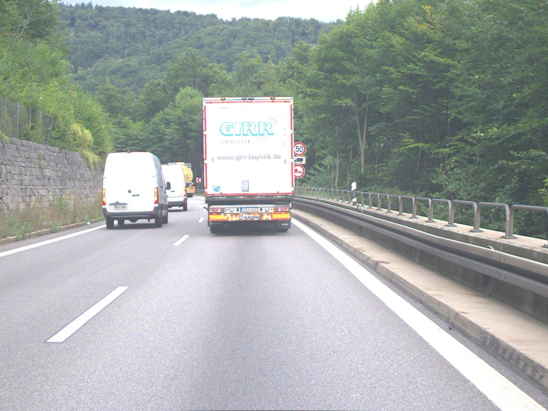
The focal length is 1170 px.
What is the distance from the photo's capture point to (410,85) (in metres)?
51.3

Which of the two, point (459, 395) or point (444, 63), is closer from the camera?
point (459, 395)

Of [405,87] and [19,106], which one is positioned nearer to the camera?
[19,106]

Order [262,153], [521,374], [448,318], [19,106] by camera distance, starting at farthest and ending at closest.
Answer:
[19,106], [262,153], [448,318], [521,374]

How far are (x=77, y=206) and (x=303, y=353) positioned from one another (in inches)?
1419

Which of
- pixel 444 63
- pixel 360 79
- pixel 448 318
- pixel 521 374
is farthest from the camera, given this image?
pixel 360 79

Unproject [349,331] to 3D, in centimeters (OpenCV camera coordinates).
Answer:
(77, 128, 1207)

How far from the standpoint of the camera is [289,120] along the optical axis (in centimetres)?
3231

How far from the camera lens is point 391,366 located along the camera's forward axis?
978 cm

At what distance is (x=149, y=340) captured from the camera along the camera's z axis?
11248mm

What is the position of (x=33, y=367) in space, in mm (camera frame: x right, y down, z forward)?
(-1958, 1307, 9533)

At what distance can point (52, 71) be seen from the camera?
5878 centimetres

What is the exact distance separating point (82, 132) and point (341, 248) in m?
35.1

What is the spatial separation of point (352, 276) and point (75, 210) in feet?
80.3

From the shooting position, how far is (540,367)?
8.90m

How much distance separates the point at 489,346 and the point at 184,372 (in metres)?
3.04

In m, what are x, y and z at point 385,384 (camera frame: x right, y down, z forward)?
(0.84, 1.34, 8.86)

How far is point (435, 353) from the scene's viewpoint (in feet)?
34.6

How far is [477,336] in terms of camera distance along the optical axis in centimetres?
1145

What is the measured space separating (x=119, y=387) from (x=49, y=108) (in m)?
40.9

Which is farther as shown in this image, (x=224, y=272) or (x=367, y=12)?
(x=367, y=12)

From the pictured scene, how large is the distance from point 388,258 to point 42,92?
94.0 feet

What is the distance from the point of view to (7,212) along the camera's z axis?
1306 inches
